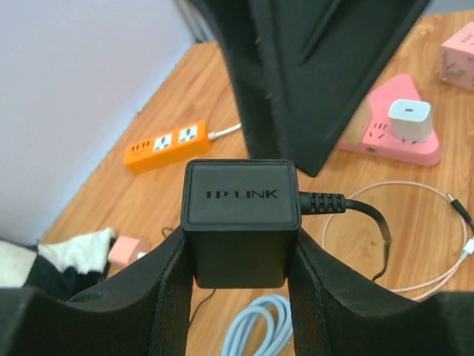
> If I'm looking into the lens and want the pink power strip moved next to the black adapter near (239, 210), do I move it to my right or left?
right
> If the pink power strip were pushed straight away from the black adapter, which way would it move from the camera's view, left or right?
right
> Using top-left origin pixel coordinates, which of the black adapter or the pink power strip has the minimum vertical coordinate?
the pink power strip
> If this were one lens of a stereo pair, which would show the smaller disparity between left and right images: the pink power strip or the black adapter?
the pink power strip
